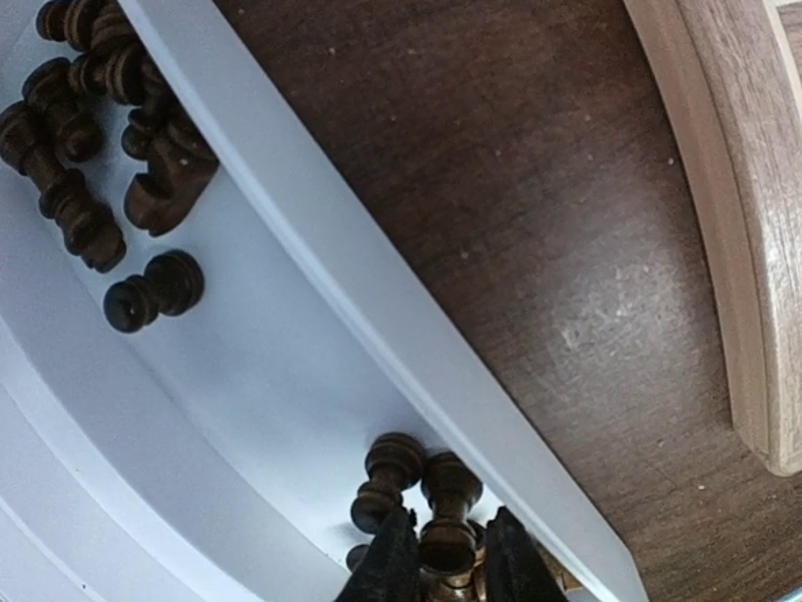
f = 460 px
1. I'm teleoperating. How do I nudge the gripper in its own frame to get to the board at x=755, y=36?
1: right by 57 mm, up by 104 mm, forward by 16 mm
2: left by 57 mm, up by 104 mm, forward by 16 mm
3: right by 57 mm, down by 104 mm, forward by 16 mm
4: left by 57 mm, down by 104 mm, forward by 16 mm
1
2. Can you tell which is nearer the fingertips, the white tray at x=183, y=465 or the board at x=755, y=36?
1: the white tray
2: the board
1
